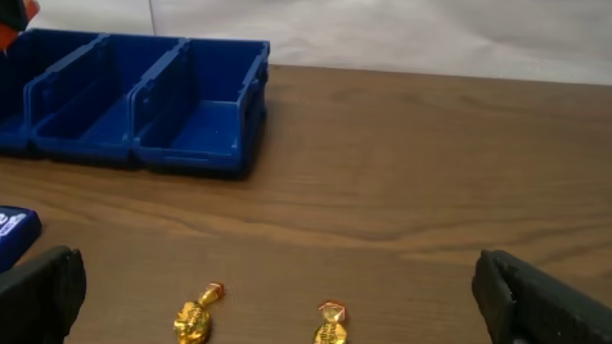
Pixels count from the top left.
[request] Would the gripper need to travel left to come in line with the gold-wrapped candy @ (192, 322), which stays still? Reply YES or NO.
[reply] YES.
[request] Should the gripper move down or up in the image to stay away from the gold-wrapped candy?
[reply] Up.
